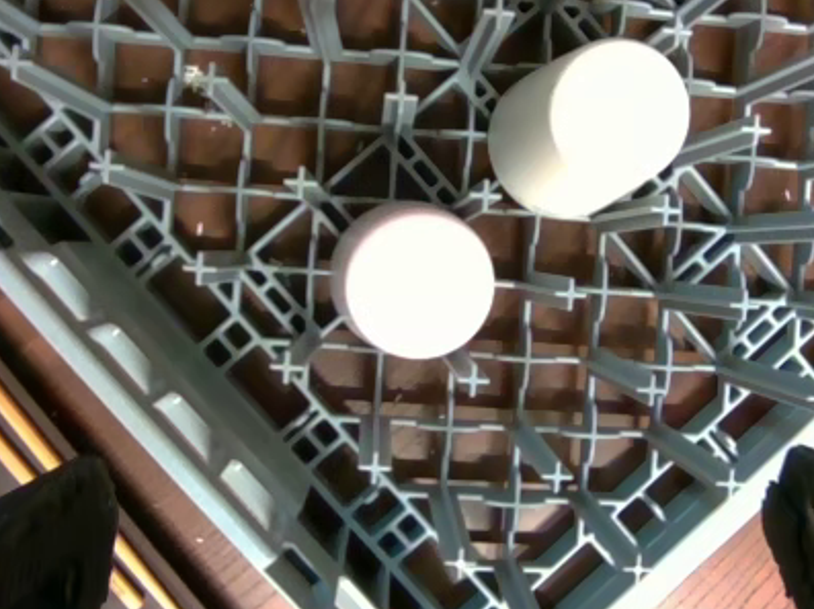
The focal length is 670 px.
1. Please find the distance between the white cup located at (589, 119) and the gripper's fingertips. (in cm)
The straight-line distance between the gripper tips and the white cup located at (589, 119) is 19.7 cm.
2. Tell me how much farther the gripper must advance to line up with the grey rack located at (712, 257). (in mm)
Ignoring sideways offset, the grey rack located at (712, 257) is ahead of the fingertips along the gripper's axis by 254 mm.
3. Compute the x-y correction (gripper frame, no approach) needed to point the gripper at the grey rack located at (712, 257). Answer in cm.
The alignment correction needed for the grey rack located at (712, 257) in the end effector's frame is 14.9 cm to the right and 7.1 cm down.
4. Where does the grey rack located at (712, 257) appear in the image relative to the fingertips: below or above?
The grey rack located at (712, 257) appears above the fingertips in the image.
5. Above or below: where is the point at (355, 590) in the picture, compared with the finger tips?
In the picture, the point at (355, 590) is below the finger tips.
